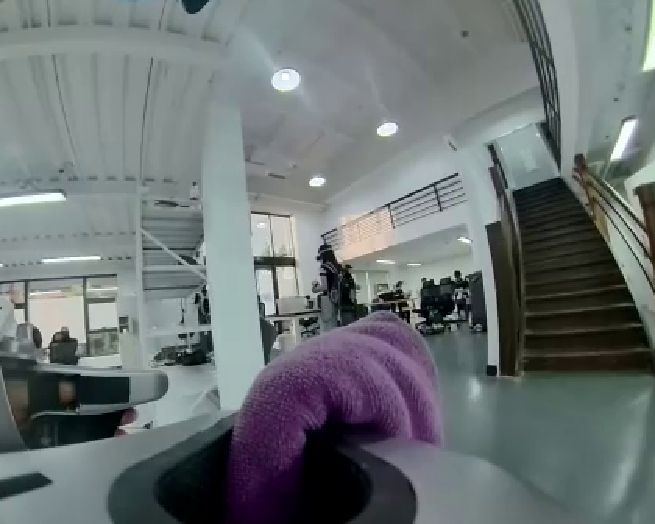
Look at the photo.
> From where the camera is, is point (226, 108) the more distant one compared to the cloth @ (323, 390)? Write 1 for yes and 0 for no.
1
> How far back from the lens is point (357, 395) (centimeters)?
Point (357, 395) sits about 8.1 cm away.
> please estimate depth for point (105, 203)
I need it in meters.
The camera is 2.472 m from point (105, 203).
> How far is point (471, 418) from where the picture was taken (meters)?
I'd estimate 1.208 m.
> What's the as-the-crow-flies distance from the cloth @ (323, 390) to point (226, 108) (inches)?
About 81.6 in apart.
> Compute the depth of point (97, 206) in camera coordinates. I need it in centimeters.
Roughly 246.2 cm.
